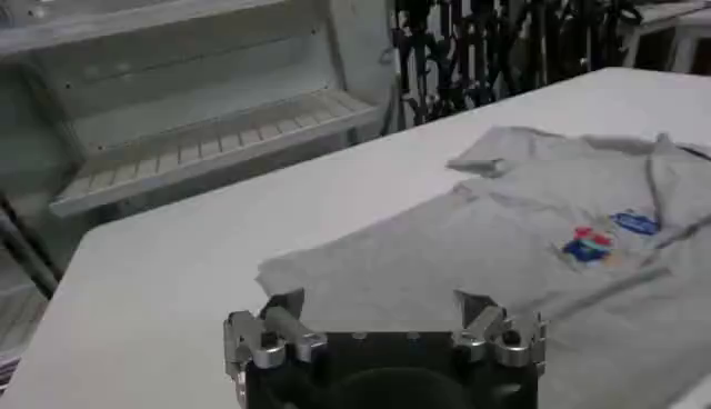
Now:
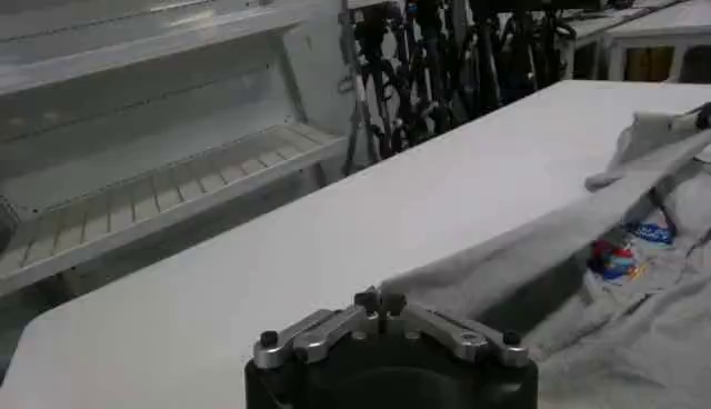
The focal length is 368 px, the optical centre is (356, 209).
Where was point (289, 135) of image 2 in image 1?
[326, 100]
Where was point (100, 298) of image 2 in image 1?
[141, 221]
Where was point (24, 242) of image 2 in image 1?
[89, 173]
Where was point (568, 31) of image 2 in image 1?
[634, 15]
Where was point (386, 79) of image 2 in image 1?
[427, 53]
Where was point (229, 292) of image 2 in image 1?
[243, 227]
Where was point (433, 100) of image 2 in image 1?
[475, 79]
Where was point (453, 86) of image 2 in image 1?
[499, 66]
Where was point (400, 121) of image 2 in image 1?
[437, 97]
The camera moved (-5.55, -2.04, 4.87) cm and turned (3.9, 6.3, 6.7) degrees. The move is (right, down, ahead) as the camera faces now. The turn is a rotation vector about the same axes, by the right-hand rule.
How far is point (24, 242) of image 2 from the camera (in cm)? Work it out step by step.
Same point in image 1: (89, 173)
Lens distortion: small
Without the rotation = (89, 173) rotated by (-3.9, -6.3, -6.7) degrees = (21, 233)
Shift in y = 233 - 242 = -9 px, too small to triangulate
Depth ≈ 91.0 cm
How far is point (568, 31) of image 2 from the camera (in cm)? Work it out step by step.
Same point in image 1: (634, 15)
Lens distortion: small
Without the rotation = (634, 15) rotated by (-3.9, -6.3, -6.7) degrees = (547, 32)
Shift in x = 547 - 568 = -21 px
Pixels from centre = 547 - 356 = 191 px
Depth = (focal length × move right - pixels from centre × move ahead) / shift = (368 × (-5.55) - 191 × 4.87) / (-21) = (-2042.4 - 930.17) / (-21) = -2972.57 / (-21) = 141.6 cm
